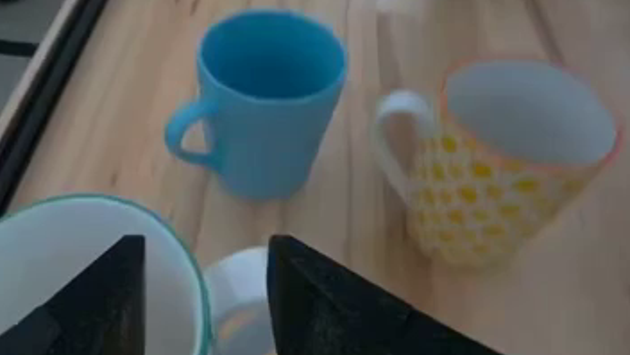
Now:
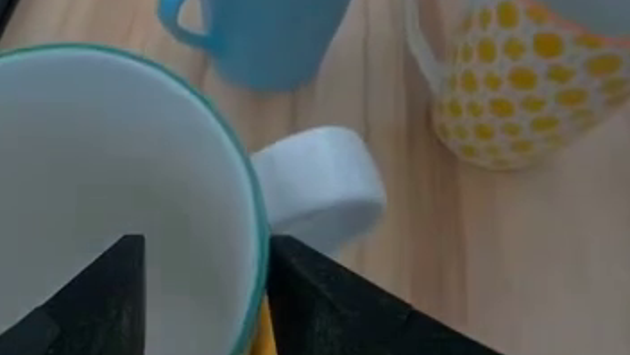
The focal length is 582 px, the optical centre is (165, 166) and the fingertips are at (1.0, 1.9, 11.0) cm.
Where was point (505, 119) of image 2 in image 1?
[461, 226]
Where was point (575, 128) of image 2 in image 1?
[518, 235]
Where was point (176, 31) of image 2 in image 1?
[180, 153]
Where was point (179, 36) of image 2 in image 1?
[183, 157]
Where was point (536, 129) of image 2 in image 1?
[487, 235]
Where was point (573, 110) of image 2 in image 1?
[513, 220]
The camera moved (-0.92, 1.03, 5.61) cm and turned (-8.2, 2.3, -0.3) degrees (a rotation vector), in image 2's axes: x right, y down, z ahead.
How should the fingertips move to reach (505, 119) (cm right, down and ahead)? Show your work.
Same point in image 1: (461, 226)
Lens distortion: small
Corrected for the turn = (461, 226) rotated by (8.2, -2.3, 0.3) degrees = (431, 144)
Shift in x = 431 - 505 = -74 px
Pixels from centre = 431 - 165 = 266 px
Depth = (focal length × move right - pixels from centre × move ahead) / shift = (582 × (-0.92) - 266 × 5.61) / (-74) = (-535.44 - 1492.26) / (-74) = -2027.7 / (-74) = 27.4 cm
Right of the camera ≈ 16.2 cm
Down from the camera ≈ -2.2 cm
From the fingertips = (right, down, depth) - fingertips = (16.2, -2.2, 27.4) - (1.0, 1.9, 11.0) = (15.2, -4.1, 16.4) cm
Between the fingers? no
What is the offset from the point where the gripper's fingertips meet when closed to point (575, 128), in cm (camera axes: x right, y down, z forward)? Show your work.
Same point in image 1: (518, 235)
Lens distortion: small
Corrected for the turn = (518, 235) rotated by (8.2, -2.3, 0.3) degrees = (484, 152)
Shift in x = 484 - 575 = -91 px
Pixels from centre = 484 - 165 = 319 px
Depth = (focal length × move right - pixels from centre × move ahead) / shift = (582 × (-0.92) - 319 × 5.61) / (-91) = (-535.44 - 1789.59) / (-91) = -2325.03 / (-91) = 25.5 cm
Right of the camera ≈ 18.2 cm
Down from the camera ≈ -1.7 cm
From the fingertips = (right, down, depth) - fingertips = (18.2, -1.7, 25.5) - (1.0, 1.9, 11.0) = (17.2, -3.6, 14.5) cm
Between the fingers? no
